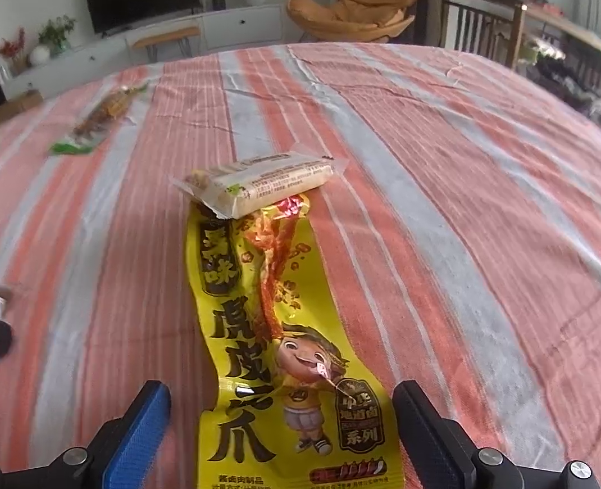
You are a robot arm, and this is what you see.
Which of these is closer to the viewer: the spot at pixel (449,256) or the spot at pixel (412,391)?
The spot at pixel (412,391)
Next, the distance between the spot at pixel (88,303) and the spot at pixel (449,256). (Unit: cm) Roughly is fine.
Roughly 19 centimetres
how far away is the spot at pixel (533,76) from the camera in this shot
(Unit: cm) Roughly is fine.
Roughly 63 centimetres
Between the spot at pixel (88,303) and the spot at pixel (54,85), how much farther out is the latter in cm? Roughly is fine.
Roughly 198 centimetres
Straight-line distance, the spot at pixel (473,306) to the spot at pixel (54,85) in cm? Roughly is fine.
Roughly 321 centimetres
